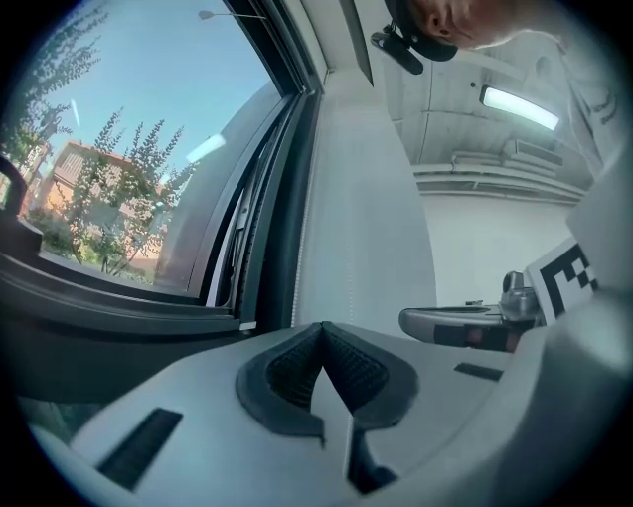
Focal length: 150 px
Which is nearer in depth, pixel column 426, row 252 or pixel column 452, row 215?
Pixel column 426, row 252.
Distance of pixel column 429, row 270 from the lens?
18.9 centimetres.
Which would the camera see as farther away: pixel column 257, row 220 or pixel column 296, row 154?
Pixel column 296, row 154.
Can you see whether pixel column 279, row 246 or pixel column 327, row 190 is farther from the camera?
Pixel column 327, row 190.
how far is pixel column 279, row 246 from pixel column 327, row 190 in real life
15.3 centimetres.
